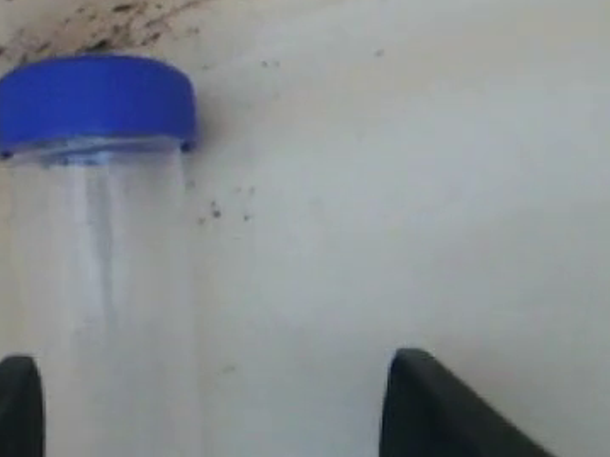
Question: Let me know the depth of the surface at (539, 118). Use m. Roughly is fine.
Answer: Depth: 0.13 metres.

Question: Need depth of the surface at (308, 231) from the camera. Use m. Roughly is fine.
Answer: The surface at (308, 231) sits about 0.14 metres away.

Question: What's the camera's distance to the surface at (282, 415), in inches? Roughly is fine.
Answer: About 6 inches from the camera.

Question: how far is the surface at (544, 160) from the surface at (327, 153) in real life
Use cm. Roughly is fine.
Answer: approx 3 centimetres

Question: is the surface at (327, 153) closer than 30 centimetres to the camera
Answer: Yes

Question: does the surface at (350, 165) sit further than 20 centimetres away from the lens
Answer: No

